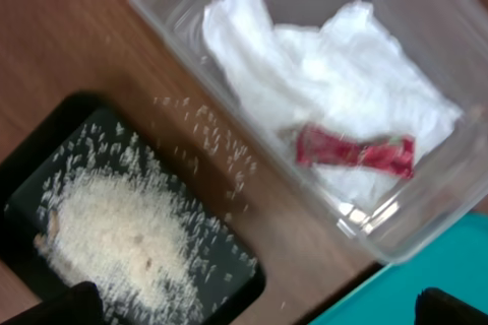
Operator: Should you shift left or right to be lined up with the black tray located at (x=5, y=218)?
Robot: left
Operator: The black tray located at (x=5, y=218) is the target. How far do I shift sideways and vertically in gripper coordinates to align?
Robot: left by 28.1 cm, then down by 12.2 cm
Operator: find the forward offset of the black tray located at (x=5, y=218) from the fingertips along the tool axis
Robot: around 23.6 cm
